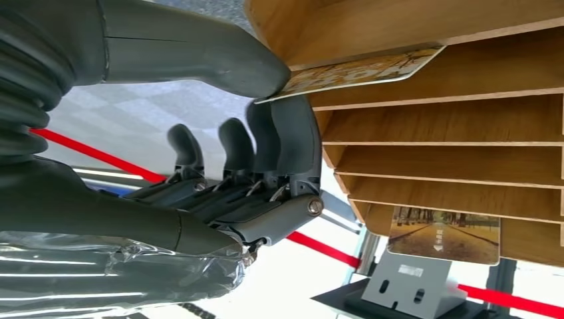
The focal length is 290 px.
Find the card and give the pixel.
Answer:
(359, 70)

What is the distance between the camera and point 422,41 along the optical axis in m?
0.12

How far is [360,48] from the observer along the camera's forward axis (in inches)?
5.30

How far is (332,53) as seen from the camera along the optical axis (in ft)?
0.47
